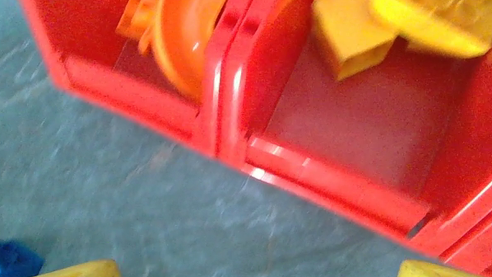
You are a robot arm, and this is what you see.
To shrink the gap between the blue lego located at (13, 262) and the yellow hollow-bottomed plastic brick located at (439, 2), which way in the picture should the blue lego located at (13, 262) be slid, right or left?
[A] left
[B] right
B

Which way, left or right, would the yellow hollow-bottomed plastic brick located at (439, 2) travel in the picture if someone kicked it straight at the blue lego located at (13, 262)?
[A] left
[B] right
A

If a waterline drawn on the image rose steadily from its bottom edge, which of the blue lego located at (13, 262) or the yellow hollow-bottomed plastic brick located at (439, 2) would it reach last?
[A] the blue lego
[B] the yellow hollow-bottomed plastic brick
B

